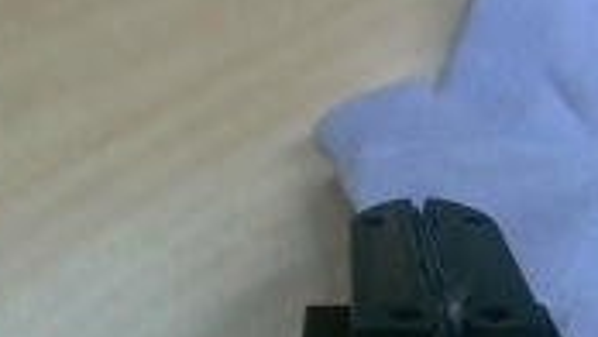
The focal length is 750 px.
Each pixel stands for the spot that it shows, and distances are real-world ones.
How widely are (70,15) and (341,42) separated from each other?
0.190 feet

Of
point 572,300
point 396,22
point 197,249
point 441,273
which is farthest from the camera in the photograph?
point 396,22

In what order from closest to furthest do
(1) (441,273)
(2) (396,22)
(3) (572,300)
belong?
(1) (441,273)
(3) (572,300)
(2) (396,22)

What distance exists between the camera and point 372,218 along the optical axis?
0.103 metres

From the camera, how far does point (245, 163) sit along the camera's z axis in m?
0.144

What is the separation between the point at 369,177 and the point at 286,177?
0.068 ft

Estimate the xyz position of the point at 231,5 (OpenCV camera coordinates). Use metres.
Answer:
(-0.014, -0.035, 0.165)

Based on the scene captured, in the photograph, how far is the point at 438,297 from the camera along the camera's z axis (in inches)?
3.30

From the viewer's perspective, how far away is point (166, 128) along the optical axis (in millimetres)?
149

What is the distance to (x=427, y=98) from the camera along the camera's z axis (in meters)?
0.139

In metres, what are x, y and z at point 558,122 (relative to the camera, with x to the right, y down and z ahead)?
(0.047, -0.008, 0.135)

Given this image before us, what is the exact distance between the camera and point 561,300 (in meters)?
0.115

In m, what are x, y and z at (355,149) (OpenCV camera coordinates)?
(0.010, -0.003, 0.134)

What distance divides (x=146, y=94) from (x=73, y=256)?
0.037 metres

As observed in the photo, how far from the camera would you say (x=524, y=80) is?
0.139 meters

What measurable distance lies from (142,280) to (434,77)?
69 millimetres

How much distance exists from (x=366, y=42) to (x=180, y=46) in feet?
0.127

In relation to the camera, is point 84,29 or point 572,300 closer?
point 572,300

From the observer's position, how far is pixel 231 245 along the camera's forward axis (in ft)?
0.445

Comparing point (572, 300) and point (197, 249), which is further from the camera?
point (197, 249)

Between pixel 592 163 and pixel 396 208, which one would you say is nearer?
pixel 396 208

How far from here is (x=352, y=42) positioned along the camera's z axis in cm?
15.9

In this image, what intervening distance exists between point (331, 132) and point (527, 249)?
0.146ft
